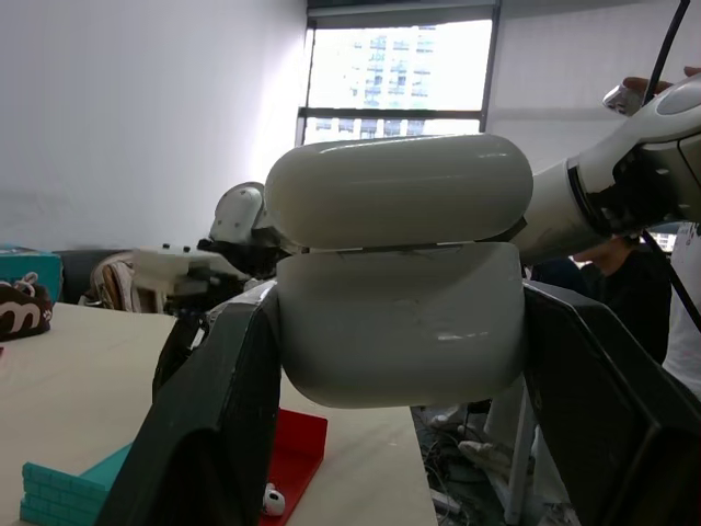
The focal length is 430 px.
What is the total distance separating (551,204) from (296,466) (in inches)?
11.08

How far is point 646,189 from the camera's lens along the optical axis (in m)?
0.256

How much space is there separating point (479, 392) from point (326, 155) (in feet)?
0.175

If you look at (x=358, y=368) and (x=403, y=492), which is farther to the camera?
(x=403, y=492)

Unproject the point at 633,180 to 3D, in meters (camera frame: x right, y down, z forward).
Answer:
(0.176, -0.055, 0.258)

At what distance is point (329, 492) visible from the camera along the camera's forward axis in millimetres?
326

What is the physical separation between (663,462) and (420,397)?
3.9 cm

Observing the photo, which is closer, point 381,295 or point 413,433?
point 381,295

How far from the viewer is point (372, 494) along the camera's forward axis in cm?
33.0

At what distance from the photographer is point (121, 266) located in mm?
1080

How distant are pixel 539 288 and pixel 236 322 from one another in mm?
60

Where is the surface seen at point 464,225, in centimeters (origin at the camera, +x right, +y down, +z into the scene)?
(2.3, -0.9, 8.3)

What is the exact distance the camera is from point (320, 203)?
0.255 feet

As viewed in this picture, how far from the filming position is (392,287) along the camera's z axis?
0.291ft

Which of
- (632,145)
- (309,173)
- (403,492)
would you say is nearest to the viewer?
(309,173)

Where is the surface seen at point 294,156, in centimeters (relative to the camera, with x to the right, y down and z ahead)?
(-0.9, -2.1, 7.9)

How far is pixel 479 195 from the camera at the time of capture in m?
0.078

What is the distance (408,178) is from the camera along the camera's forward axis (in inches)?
3.00

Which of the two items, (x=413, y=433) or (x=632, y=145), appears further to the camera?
(x=413, y=433)

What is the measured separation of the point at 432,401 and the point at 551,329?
0.027 metres

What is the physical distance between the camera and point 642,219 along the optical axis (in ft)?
0.871

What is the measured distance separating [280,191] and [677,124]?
10.02 inches

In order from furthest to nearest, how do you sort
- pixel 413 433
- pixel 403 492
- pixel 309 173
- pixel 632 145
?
pixel 413 433, pixel 403 492, pixel 632 145, pixel 309 173
